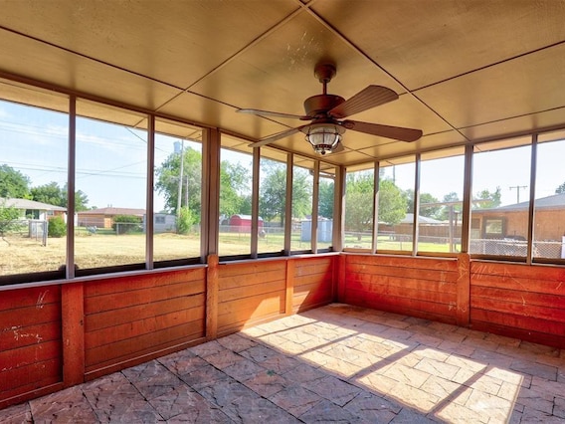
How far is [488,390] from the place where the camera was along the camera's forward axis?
7.70 ft

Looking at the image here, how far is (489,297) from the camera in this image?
11.7 ft

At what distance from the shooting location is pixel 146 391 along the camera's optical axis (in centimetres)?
228

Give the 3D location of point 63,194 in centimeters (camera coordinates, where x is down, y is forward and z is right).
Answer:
(-15, 248, -183)

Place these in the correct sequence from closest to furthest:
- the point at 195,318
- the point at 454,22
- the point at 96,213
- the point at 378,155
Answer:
the point at 454,22 < the point at 96,213 < the point at 195,318 < the point at 378,155

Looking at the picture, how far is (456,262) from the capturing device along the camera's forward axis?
384 centimetres

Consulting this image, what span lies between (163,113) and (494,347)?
4.21 metres

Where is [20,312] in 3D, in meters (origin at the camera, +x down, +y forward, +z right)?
(0.73, 2.16, -1.91)

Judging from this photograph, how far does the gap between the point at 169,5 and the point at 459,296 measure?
4193 mm

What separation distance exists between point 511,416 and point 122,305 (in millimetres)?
3097

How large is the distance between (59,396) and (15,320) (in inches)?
25.5

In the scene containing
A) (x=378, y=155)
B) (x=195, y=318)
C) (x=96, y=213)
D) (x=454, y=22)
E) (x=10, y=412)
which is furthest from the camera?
(x=378, y=155)

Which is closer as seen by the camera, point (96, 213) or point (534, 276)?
point (96, 213)

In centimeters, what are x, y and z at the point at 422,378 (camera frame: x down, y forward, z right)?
(142, 253, 119)

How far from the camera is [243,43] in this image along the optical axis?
68.1 inches

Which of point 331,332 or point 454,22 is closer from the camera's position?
point 454,22

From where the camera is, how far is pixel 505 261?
356cm

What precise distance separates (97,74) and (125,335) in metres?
2.16

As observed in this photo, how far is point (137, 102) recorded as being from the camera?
8.75ft

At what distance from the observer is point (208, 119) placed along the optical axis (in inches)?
123

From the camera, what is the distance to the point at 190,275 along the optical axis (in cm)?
311

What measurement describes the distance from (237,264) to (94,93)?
218 centimetres

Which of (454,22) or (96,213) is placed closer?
(454,22)
